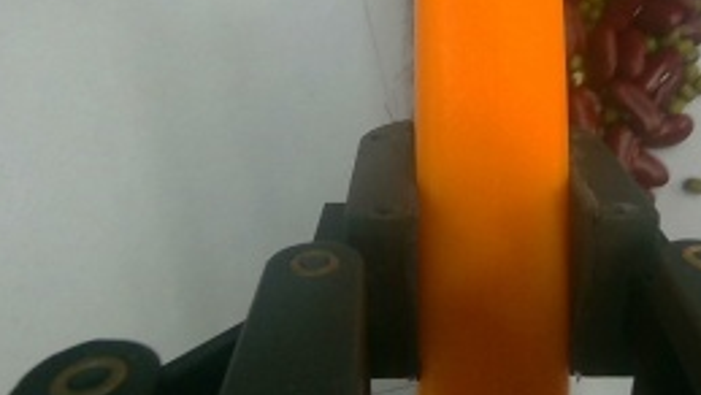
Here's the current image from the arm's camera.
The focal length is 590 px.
**Estimate how far from the lens the orange handle at pixel <493, 179> is.
1) 0.017 m 2) 0.036 m 3) 0.008 m 4) 0.076 m**
4) 0.076 m

**What distance is point <220, 201> from the camera at?
1) 0.105 m 2) 0.161 m**
2) 0.161 m

**Measure point <101, 144> to the orange handle at pixel <493, 179>, straight line.
1) 0.126 m 2) 0.063 m**
1) 0.126 m

